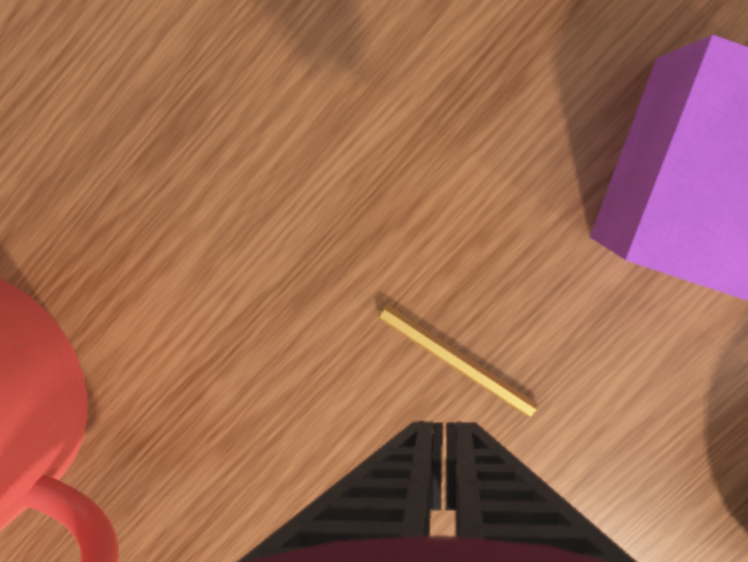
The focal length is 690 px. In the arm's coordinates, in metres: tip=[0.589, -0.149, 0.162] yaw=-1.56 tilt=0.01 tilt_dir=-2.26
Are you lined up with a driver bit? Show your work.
Driver bit: at (458, 360)
Spot straight below the gripper: (444, 351)
Offset right in the picture ~ 0.004 m
Offset up in the picture ~ -0.003 m
Picture right, in the arm's axes = (cos(yaw), sin(yaw)) = (cos(-1.56), sin(-1.56)) = (0.011, -1.000)
Picture up, in the arm's axes = (-sin(yaw), cos(yaw)) = (1.000, 0.011)
Move = offset right * picture right + offset up * picture up = 0.004 * (0.011, -1.000) + (-0.003) * (1.000, 0.011) = (-0.003, -0.004) m
Goal = tip + move = (0.589, -0.149) + (-0.003, -0.004) = (0.586, -0.153) m
Distance to move = sqrt((-0.003)**2 + (-0.004)**2) = 0.005 m
Lined up (within 0.02 m)? 0.005 < 0.02, so yes
